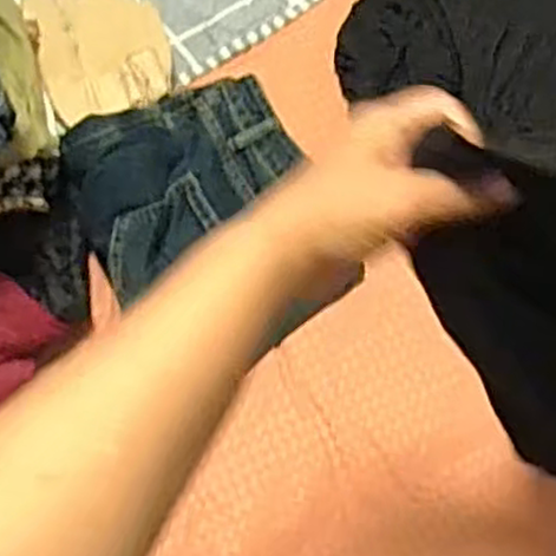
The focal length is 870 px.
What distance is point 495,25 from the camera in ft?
3.327

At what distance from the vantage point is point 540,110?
3.112 feet

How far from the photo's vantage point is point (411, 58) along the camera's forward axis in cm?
92.9

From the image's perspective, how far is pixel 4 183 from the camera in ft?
2.704

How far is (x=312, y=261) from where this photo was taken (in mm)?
373

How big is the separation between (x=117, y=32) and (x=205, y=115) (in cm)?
15.6

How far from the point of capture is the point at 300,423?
33.31 inches

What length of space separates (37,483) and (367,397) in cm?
57.7

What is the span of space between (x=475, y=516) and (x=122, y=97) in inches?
21.46

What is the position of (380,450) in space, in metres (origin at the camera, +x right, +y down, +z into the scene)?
(0.099, 0.162, 0.839)

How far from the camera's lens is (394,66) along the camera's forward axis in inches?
36.61

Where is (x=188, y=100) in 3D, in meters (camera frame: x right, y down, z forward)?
(-0.092, -0.184, 0.885)

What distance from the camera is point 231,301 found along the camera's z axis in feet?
1.169

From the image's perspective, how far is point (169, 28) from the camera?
39.31 inches

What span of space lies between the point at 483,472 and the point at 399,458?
0.261ft

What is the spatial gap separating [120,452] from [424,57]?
0.707 metres

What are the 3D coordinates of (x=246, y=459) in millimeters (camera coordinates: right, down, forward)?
(-29, 169, 832)

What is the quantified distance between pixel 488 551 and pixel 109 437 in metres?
0.581
